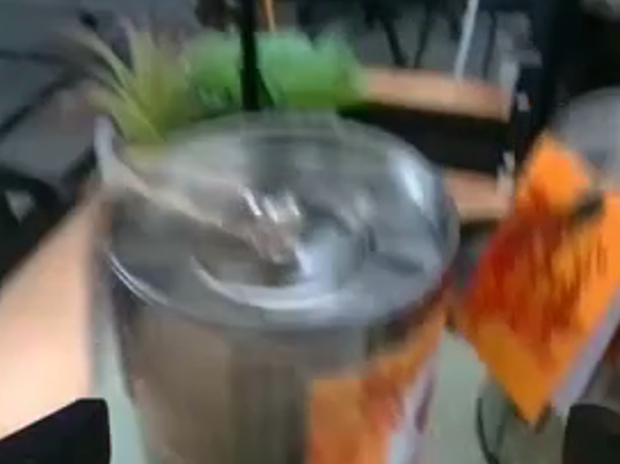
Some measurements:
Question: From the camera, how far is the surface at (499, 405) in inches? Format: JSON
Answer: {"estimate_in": 8.2}

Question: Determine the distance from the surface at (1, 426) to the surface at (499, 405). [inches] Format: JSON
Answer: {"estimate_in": 11.3}

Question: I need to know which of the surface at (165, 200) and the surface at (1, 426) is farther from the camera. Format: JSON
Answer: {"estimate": "surface at (1, 426)"}

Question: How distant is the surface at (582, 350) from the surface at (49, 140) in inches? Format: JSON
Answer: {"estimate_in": 96.8}

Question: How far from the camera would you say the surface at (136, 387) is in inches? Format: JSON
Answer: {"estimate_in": 6.2}

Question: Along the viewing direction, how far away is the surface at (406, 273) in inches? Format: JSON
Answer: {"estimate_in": 5.6}

